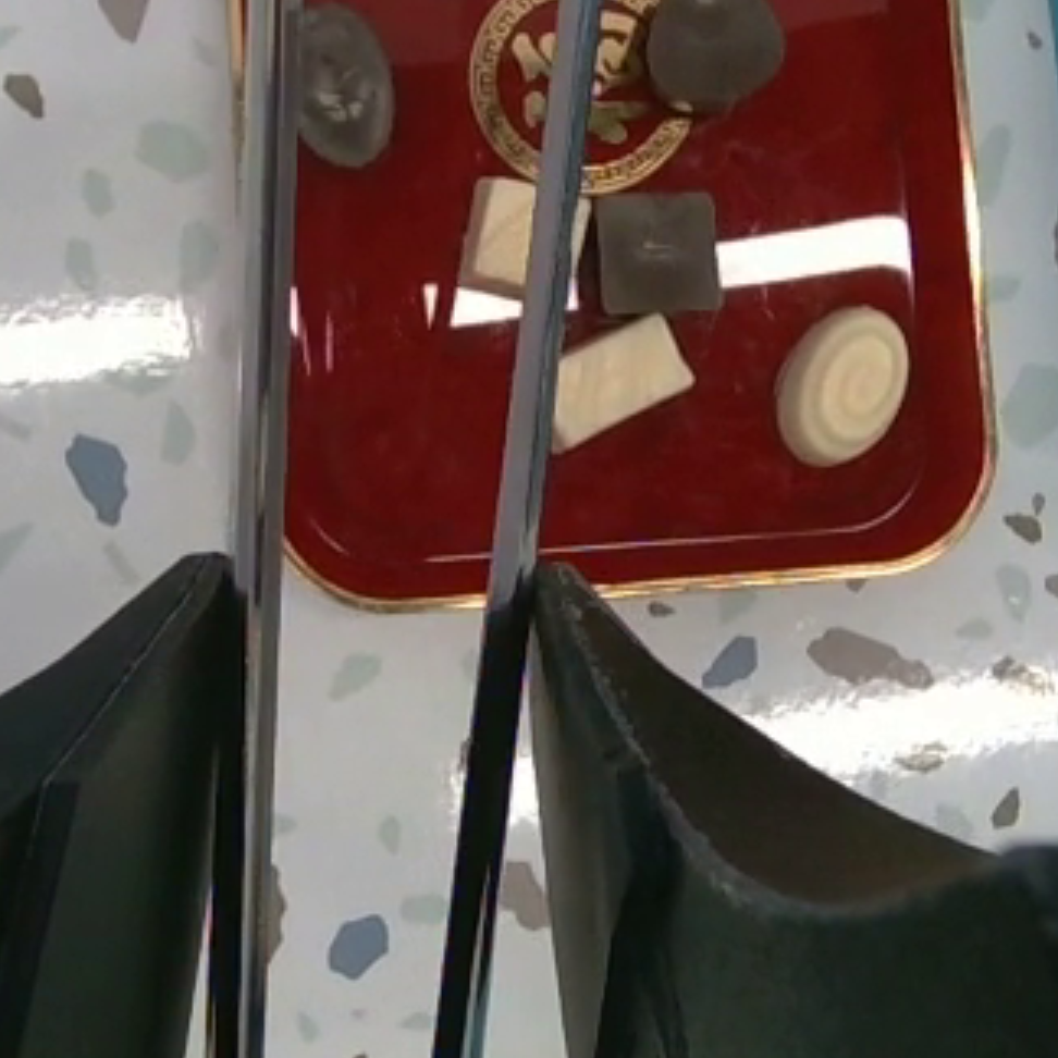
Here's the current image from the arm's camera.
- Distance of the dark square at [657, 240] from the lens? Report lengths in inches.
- Maybe 11.2 inches.
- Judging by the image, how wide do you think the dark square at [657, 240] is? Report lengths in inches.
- About 1.0 inches.
